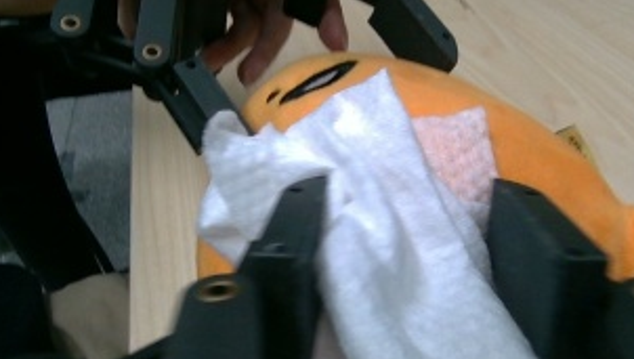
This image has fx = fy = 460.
which is nearer, the point at (225,353) or the point at (618,34)
a. the point at (225,353)
b. the point at (618,34)
a
how much further back is the point at (305,160) compared to the point at (330,297)
a. 3.9 cm
b. 2.4 cm
c. 6.4 cm
d. 10.3 cm
b
Compared with the point at (257,116), is the point at (299,240) closer to the camera?
a. No
b. Yes
b
How long would a straight line from the white wipe at pixel (391,244) to the point at (9,334) be?
a. 46.8 cm
b. 28.5 cm
b
What's the z-distance of the white wipe at pixel (391,244) from the camera?
a. 12.3 cm
b. 8.0 cm
b
distance from the point at (305,160) to the point at (225,353)?
a. 5.1 cm
b. 1.6 cm
c. 9.1 cm
d. 2.9 cm
a
If you stretched a string from the point at (330,297) straight to the point at (299,240), how long would it be?
1.1 cm.
